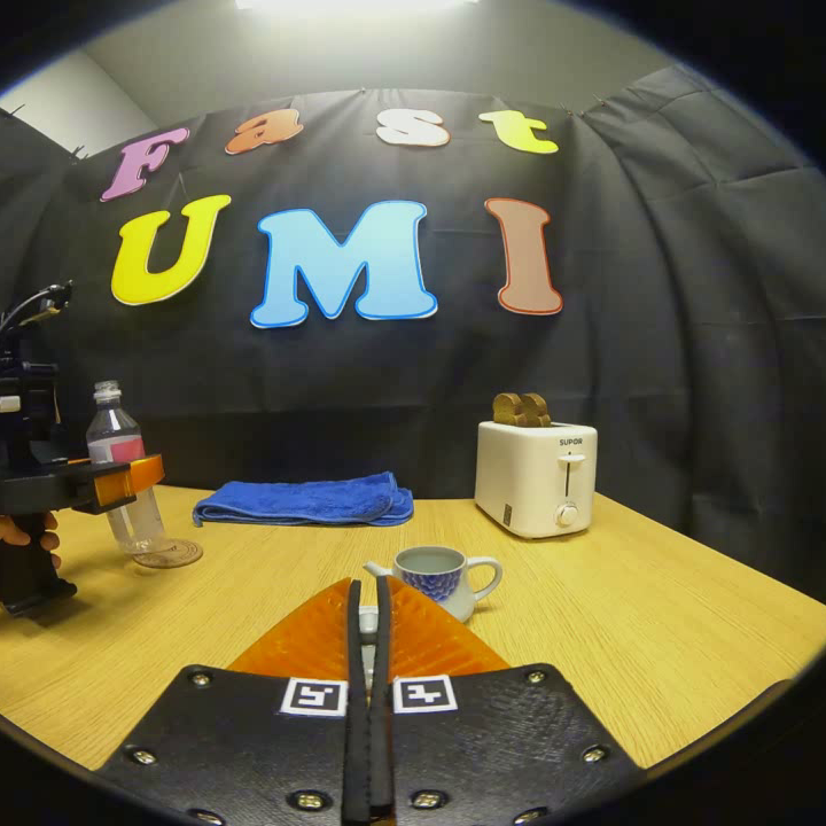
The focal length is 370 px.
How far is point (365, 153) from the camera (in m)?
0.649
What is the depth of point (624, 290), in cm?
58.9
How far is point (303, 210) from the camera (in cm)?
65.6
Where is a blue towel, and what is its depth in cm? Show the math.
Position in the image: (365, 500)
Edges: (205, 499), (412, 499)
Apparent size = 412 - 205 = 207 px
True size ≈ 34.9 cm
Distance = focal length * true size / apparent size = 370 * 34.9 / 207 = 62.4 cm
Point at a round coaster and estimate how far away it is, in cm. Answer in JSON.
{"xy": [181, 552], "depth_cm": 39.2}
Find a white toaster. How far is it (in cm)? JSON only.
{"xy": [532, 460], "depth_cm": 42.8}
